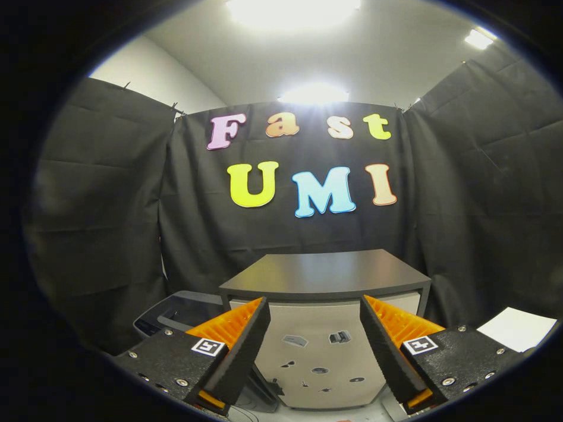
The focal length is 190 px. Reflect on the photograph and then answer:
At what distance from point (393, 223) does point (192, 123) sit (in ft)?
5.374

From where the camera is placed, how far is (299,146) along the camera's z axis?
1.211 meters

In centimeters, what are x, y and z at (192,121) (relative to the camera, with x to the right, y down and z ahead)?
(-74.4, -80.0, 127.7)

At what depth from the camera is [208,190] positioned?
1166mm

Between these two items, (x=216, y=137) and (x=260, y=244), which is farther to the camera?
(x=216, y=137)

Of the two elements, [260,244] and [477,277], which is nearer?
[477,277]

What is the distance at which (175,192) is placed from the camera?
1.113m

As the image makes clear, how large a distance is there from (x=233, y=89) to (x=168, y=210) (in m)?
2.574

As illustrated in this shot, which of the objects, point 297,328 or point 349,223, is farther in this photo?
point 349,223

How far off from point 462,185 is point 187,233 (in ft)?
5.088

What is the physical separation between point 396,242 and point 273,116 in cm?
129.9

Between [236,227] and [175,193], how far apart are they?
477mm

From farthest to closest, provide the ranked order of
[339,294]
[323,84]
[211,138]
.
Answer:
[323,84], [211,138], [339,294]

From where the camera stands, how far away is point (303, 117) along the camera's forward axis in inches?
49.70

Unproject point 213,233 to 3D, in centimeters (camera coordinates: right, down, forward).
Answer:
(-41.9, 15.2, 112.6)

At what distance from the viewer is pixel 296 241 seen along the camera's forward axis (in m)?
1.105

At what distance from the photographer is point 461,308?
52.3 cm

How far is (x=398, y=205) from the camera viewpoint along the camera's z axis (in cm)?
102.7

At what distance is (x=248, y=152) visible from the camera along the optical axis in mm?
1240

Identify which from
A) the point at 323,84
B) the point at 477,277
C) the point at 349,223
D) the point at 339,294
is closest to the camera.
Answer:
the point at 339,294

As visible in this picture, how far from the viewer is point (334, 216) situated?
1091mm

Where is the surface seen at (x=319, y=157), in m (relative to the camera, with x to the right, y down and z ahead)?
(0.229, -0.392, 1.172)

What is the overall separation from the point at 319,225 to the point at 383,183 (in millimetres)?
496
